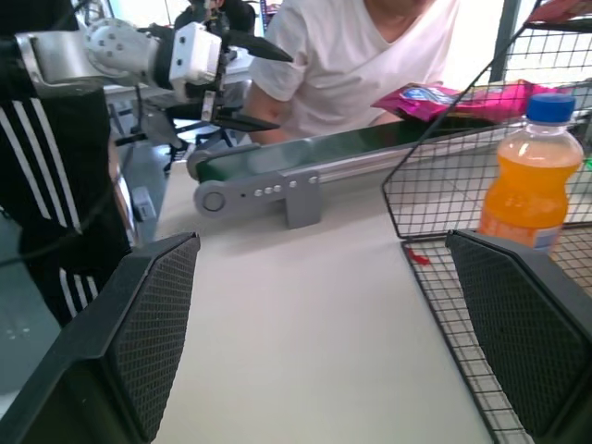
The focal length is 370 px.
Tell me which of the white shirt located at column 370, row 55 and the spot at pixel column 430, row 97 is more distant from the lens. The white shirt located at column 370, row 55.
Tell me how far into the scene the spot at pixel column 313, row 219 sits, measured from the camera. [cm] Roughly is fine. 44 cm.
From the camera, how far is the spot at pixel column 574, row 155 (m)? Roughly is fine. 0.26 m.
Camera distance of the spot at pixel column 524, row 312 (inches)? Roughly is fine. 3 in.
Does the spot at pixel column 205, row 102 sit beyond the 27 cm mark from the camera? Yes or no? Yes.
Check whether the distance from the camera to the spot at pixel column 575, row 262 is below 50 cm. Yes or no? Yes.
